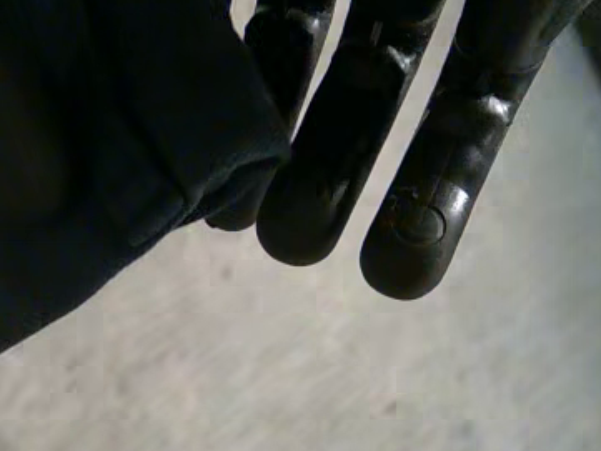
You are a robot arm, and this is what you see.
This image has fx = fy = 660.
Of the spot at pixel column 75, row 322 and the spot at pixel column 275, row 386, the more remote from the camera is the spot at pixel column 275, row 386.
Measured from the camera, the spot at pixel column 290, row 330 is 66.9 cm away.
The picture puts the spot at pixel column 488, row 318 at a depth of 86.5 cm.
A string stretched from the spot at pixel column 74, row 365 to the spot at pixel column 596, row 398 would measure 74.4 cm.
